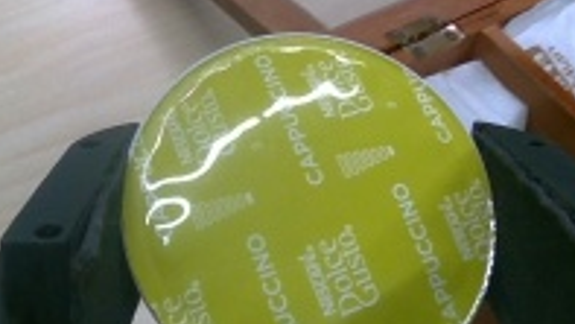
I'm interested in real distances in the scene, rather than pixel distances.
[INFO] range the spot at [445, 290] to the spot at [161, 191]: 4.0 cm.
[INFO] depth of the spot at [369, 217]: 8.7 cm.
[INFO] the spot at [445, 68] compared to the spot at [161, 191], nearer: The spot at [161, 191].
